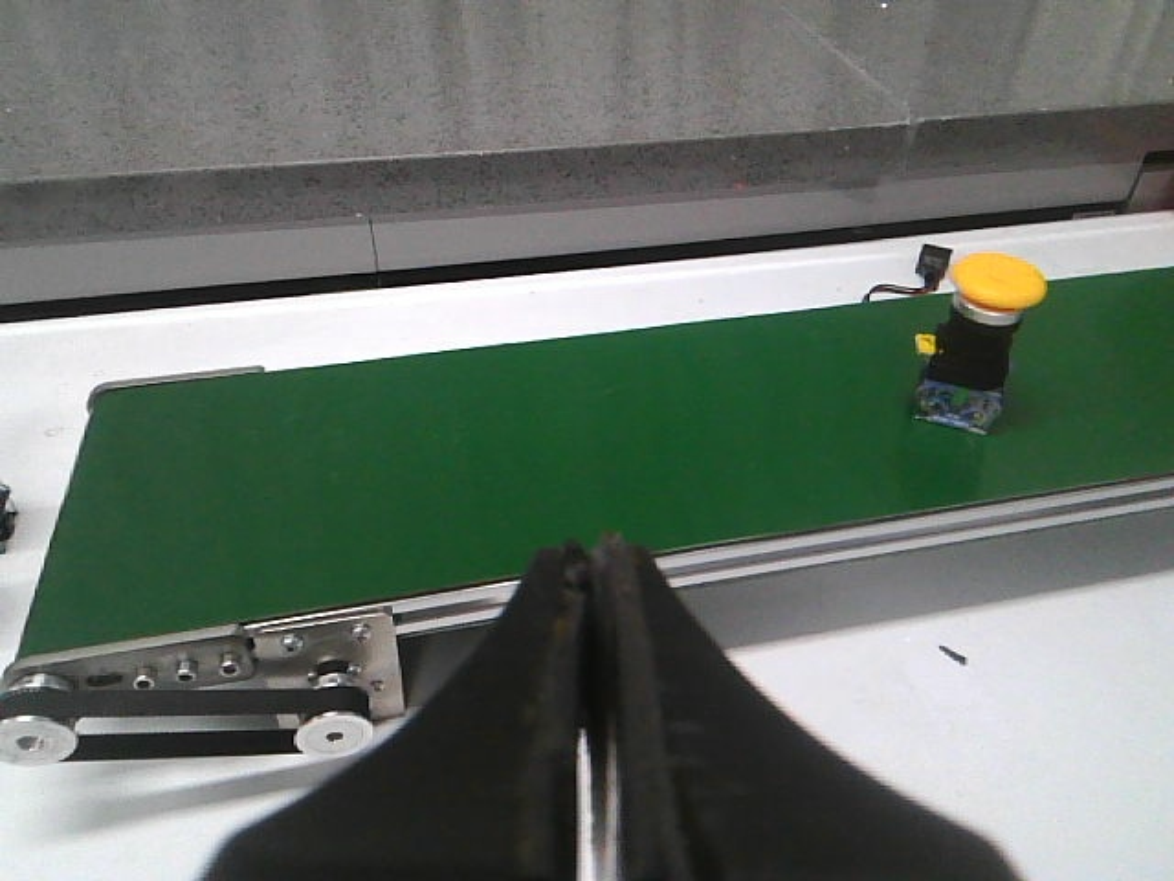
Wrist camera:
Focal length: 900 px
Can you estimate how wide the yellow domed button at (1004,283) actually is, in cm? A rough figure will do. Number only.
4

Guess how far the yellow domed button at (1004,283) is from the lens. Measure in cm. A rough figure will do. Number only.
38

